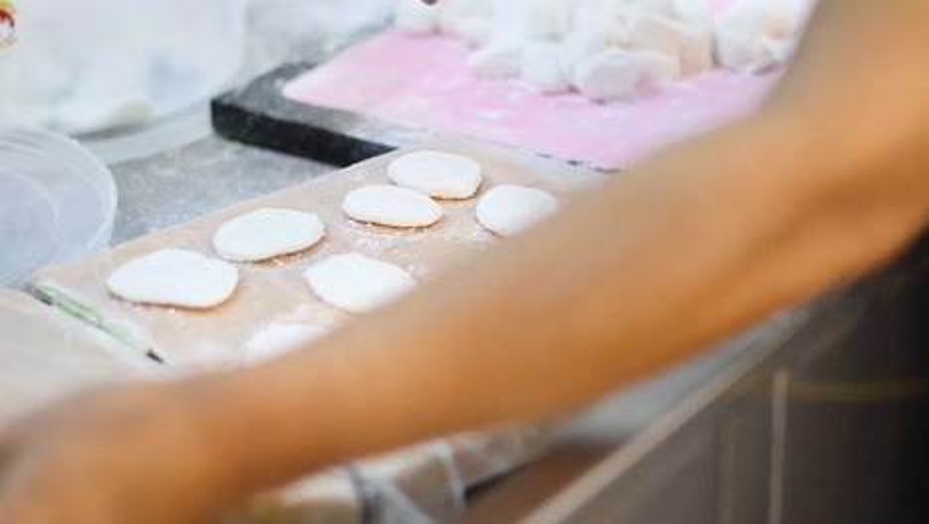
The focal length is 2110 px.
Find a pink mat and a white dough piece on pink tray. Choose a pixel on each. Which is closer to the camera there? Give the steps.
Pink mat: pixel (515, 106), depth ~ 159.7 cm
White dough piece on pink tray: pixel (268, 235), depth ~ 133.4 cm
Compare the depths: 133.4 < 159.7
Closer to the camera: white dough piece on pink tray
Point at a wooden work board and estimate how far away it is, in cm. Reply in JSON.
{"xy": [282, 274], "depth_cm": 130.7}
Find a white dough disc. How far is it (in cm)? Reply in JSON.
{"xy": [175, 280], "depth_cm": 128.0}
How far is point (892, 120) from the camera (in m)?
1.042
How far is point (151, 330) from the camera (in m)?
1.244
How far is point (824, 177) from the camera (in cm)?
103.8
